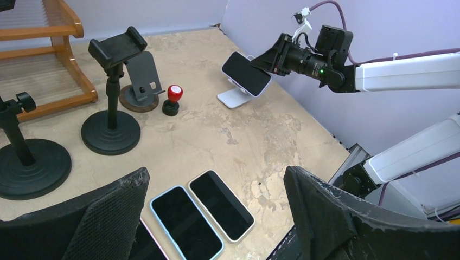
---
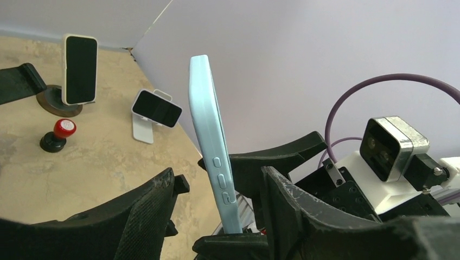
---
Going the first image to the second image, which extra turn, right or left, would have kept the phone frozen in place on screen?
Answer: left
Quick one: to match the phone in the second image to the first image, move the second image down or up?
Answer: down
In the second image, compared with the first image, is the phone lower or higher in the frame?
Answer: higher
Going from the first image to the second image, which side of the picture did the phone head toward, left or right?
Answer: left
